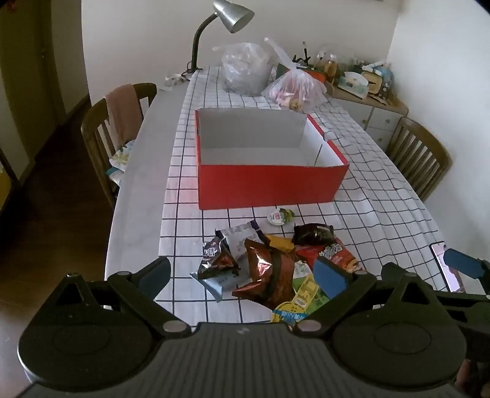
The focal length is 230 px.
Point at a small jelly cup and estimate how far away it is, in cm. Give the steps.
Pixel: (279, 216)
Endpoints: (270, 223), (292, 210)
Span in pixels = √((292 - 270)² + (223 - 210)²) = 26 px
Actual span ≈ 4.8 cm
Distance from the camera = focal length × actual span / span in pixels = 230 × 4.8 / 26 = 42.5 cm
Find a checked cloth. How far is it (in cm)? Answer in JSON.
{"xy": [367, 195], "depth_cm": 50.2}
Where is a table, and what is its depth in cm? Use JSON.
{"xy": [137, 199], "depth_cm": 42.2}
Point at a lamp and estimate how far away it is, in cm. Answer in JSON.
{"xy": [232, 15], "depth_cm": 67.0}
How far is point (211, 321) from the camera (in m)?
0.286
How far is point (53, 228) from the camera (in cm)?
116.7
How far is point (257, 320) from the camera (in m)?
0.293
